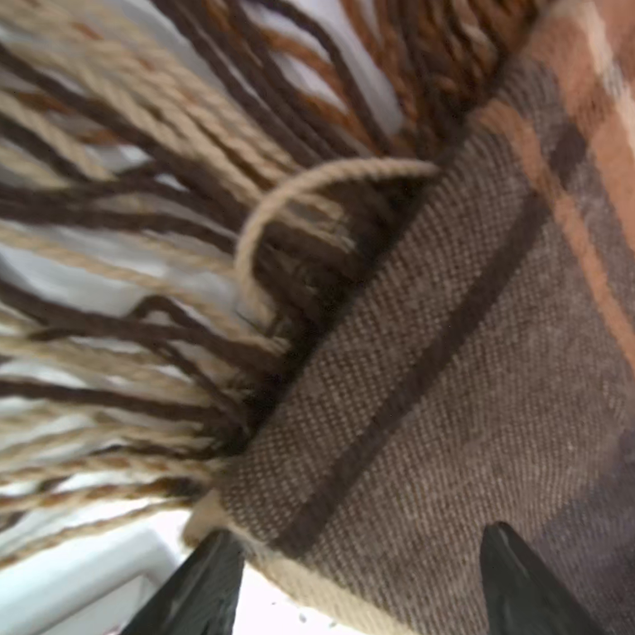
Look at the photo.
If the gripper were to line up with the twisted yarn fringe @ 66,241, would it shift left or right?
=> left
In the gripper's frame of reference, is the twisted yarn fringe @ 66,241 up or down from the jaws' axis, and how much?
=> up: 66 mm
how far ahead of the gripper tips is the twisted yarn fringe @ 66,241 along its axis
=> approx. 21 mm
